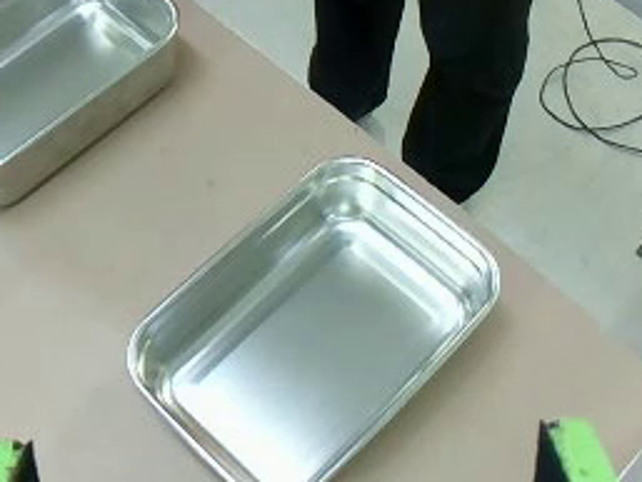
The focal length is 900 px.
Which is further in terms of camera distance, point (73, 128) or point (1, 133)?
point (1, 133)

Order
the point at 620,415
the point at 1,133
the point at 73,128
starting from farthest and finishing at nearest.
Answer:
the point at 1,133 → the point at 73,128 → the point at 620,415

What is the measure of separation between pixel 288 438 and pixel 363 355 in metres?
0.065

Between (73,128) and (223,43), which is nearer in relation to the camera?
(73,128)

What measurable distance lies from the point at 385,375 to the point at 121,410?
152 mm

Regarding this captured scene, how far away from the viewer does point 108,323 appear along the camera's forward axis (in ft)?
1.704

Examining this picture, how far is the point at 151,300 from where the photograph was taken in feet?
1.728

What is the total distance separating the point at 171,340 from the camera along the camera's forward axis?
1.616 ft

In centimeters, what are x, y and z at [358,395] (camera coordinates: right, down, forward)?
(2.2, 8.8, 50.5)

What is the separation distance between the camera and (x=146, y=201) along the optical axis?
1.833 feet

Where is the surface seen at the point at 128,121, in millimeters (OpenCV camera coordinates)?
(-128, -80, 587)

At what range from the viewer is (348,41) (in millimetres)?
1401

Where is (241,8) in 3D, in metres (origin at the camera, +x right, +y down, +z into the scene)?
(-0.162, -0.482, 1.818)

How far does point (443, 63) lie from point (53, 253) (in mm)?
784

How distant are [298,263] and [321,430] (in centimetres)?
10.1

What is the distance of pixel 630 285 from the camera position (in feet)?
5.006

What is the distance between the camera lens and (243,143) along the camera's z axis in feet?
1.905

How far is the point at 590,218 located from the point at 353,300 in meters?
1.156

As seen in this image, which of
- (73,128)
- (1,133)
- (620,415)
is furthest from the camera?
(1,133)

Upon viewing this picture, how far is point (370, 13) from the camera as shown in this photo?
1.334m

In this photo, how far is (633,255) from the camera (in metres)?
1.554

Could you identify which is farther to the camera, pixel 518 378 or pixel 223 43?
pixel 223 43

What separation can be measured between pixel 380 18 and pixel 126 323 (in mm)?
950
